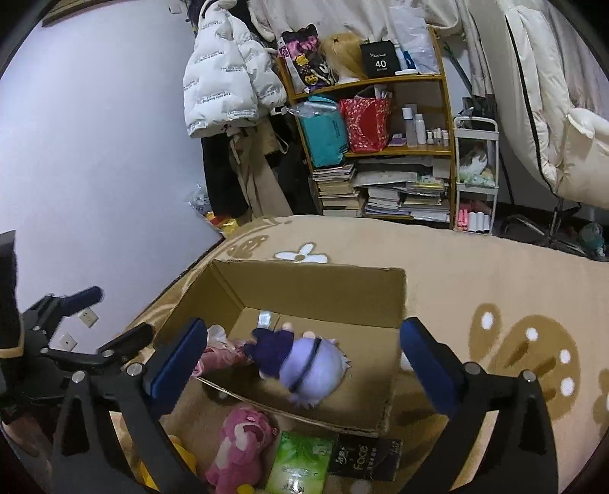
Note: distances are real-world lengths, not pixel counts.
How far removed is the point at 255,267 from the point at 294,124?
1.090 metres

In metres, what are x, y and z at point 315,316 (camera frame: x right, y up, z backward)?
(0.016, -0.086, -0.305)

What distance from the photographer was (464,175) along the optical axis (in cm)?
76.2

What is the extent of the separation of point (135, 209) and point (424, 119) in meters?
1.486

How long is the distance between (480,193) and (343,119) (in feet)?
2.478

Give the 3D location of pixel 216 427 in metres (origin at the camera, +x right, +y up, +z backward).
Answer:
(-0.110, -0.221, -0.220)

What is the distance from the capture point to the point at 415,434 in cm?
16.5

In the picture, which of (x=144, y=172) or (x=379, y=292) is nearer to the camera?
(x=379, y=292)

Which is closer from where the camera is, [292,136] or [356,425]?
[356,425]

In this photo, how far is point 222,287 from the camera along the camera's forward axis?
31.8cm

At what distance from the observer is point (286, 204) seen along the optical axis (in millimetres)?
1187

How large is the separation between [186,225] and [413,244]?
3.911ft

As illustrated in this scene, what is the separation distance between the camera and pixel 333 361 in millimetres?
231

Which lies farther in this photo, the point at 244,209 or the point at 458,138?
the point at 244,209

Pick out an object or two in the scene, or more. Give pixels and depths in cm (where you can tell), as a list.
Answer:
- pink bear plush (240, 445): 15.6 cm
- purple-haired plush doll (305, 365): 22.1 cm
- open cardboard box (305, 274): 25.1 cm
- white trolley (476, 178): 73.0 cm
- black pack (365, 456)
- white jacket (225, 75): 67.3 cm

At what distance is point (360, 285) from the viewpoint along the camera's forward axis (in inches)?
9.10

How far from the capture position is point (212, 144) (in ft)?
3.182

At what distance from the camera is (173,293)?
0.487 metres
